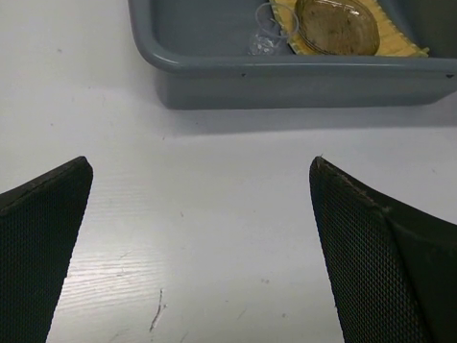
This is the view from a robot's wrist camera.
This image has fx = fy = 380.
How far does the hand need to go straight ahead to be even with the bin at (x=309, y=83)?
That'd be 9.7 inches.

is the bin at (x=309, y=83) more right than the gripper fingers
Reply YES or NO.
YES

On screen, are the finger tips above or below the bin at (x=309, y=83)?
In the photo, the finger tips are below the bin at (x=309, y=83).

